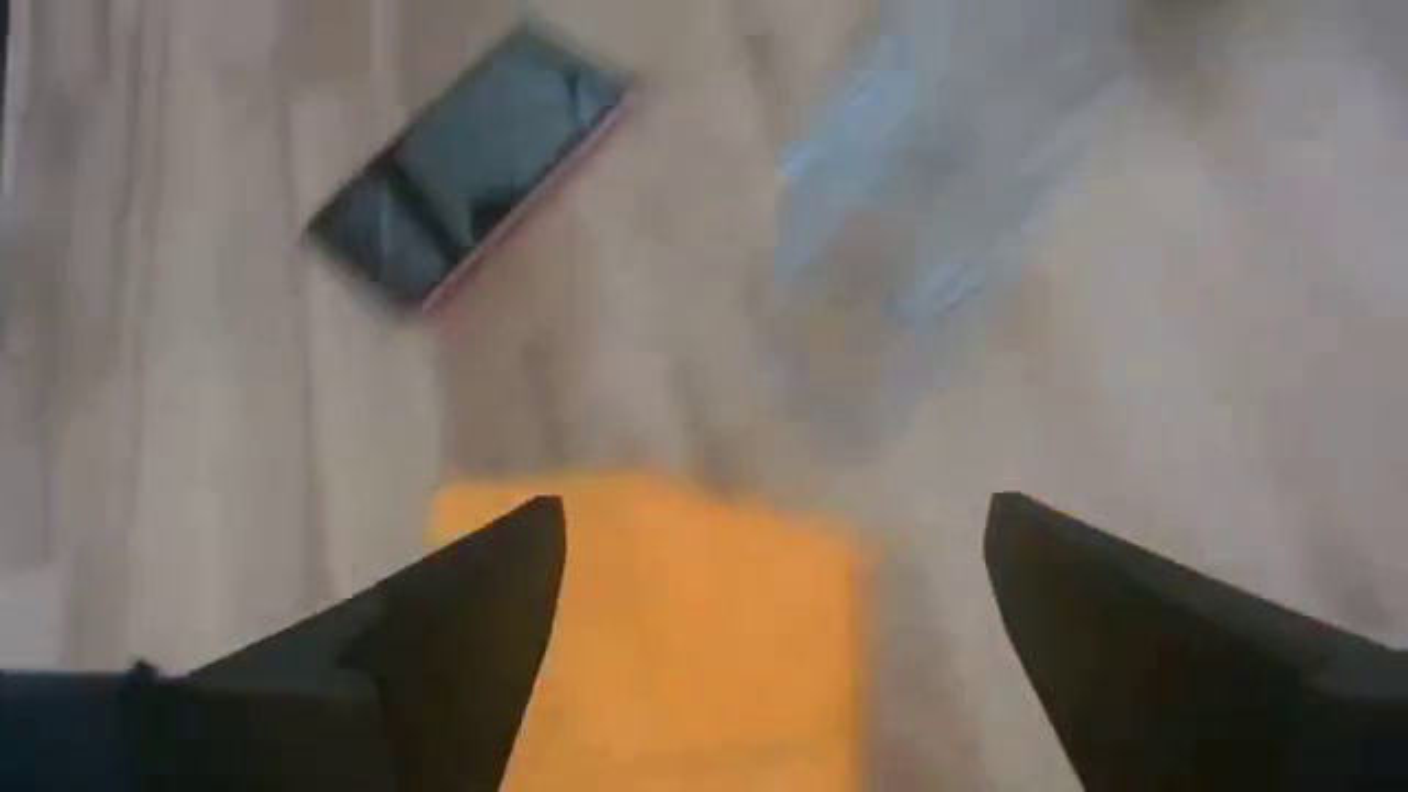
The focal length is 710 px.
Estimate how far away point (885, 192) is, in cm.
32.9
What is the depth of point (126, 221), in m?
0.335
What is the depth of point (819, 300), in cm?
31.2
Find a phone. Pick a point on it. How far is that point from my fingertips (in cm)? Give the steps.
Where the fingertips would meet: pixel (775, 521), depth ≈ 10.9 cm
Phone: pixel (412, 221), depth ≈ 32.6 cm
Ahead = object depth − fingertip depth = 32.6 − 10.9 = 21.7 cm
Right of the fingertips ≈ -14.5 cm
Down from the fingertips ≈ -10.1 cm
Straight-line distance = √(ahead² + right² + down²) = √(21.7² + (-14.5)² + (-10.1)²) = 28.0 cm
